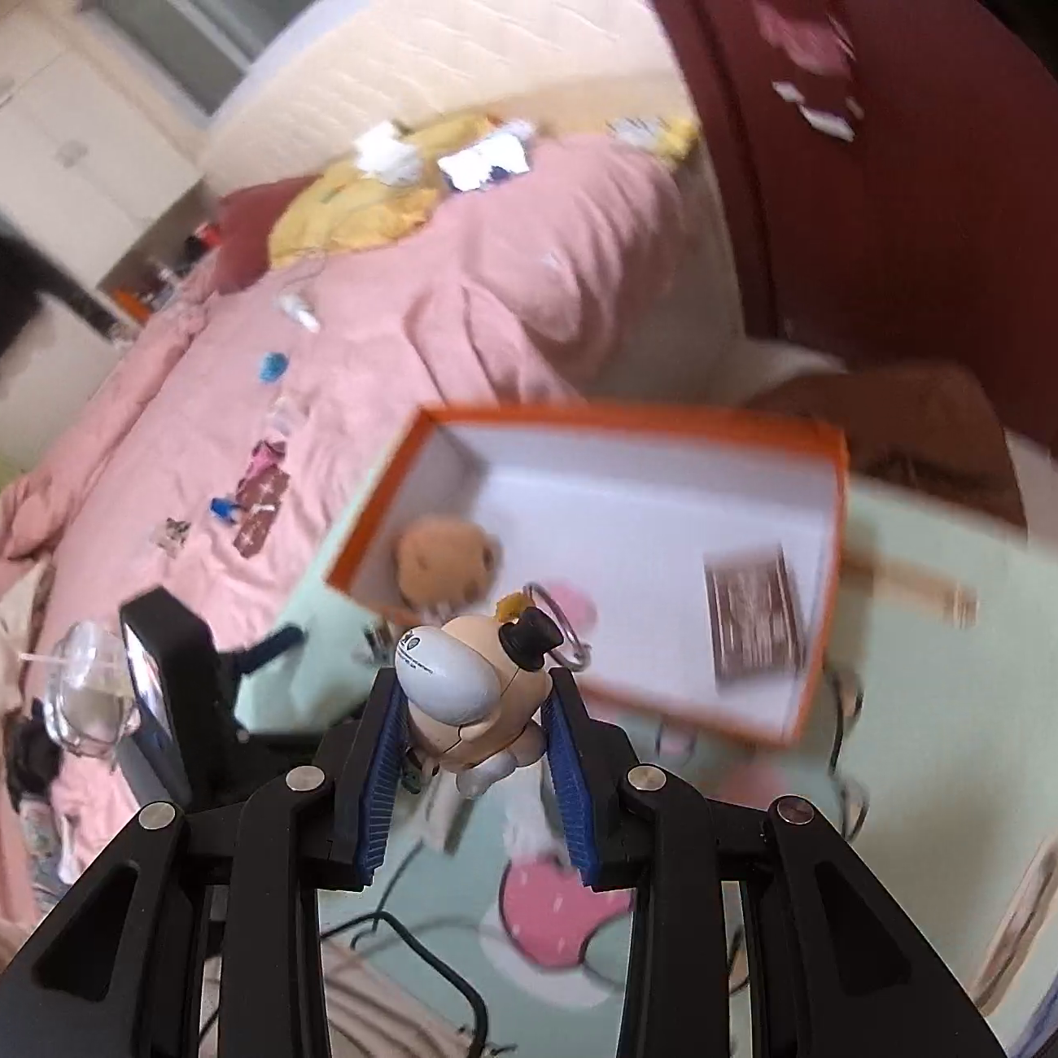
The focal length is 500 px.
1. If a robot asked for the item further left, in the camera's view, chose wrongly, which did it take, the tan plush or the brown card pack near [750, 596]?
the brown card pack
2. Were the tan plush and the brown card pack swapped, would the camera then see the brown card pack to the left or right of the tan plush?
left
